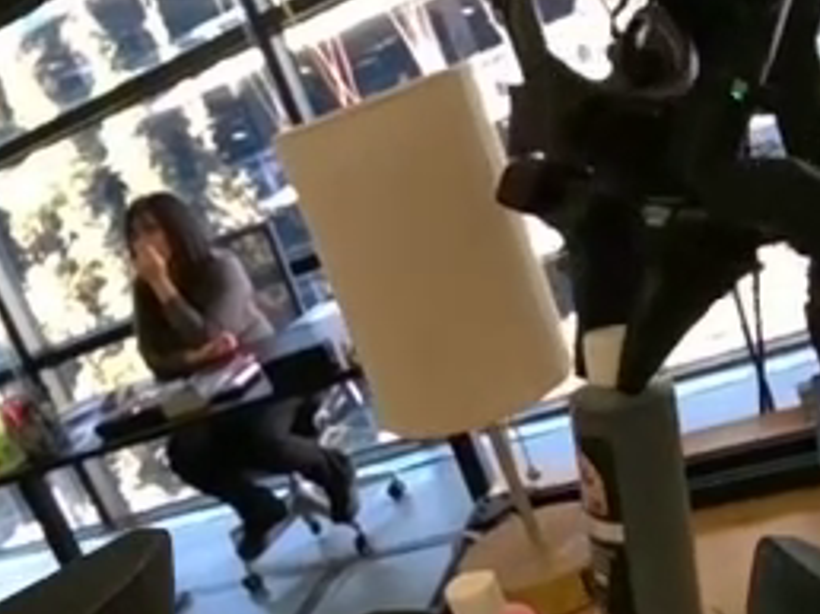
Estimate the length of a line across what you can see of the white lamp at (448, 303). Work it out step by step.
Actual span: about 40.8 cm
Edge pixels: (370, 98), (566, 612)
Apparent span = sqrt((566 - 370)^2 + (612 - 98)^2) = 550 px
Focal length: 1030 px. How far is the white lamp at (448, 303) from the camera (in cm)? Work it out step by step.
Depth = focal length * actual span / apparent span = 1030 * 40.8 / 550 = 76.4 cm
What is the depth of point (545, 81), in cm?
42.8
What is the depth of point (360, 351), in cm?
77.7
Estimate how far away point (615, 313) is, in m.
0.483
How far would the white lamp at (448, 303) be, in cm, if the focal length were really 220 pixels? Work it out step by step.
Depth = focal length * actual span / apparent span = 220 * 40.8 / 550 = 16.3 cm
